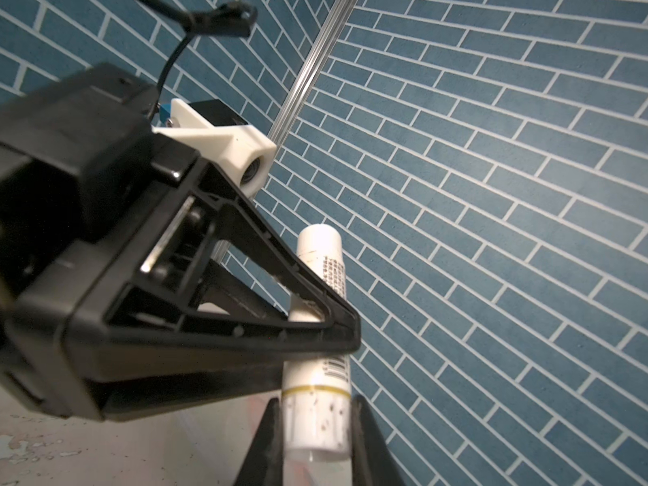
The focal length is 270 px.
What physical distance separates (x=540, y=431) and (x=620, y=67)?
552 mm

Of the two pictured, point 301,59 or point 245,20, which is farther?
point 301,59

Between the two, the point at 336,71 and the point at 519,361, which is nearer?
the point at 519,361

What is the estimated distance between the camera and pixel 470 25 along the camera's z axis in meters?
0.589

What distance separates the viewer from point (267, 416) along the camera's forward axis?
80 millimetres

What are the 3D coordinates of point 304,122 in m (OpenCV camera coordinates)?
(-0.054, -0.305, 0.756)

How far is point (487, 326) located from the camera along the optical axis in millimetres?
485

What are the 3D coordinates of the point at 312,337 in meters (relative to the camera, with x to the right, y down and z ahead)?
(-0.004, 0.029, 0.090)

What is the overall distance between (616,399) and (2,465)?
2.351 feet

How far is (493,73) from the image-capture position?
55.2cm

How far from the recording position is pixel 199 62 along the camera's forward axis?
553 mm

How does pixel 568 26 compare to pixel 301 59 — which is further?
pixel 301 59

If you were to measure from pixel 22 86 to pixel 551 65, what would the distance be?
84.8cm

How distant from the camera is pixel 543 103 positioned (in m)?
0.505

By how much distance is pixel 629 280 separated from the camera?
1.361 ft

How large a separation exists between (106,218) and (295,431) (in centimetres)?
7.4

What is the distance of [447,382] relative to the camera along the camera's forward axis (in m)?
0.498

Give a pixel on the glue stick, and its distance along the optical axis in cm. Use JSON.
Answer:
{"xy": [315, 414], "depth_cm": 8.2}
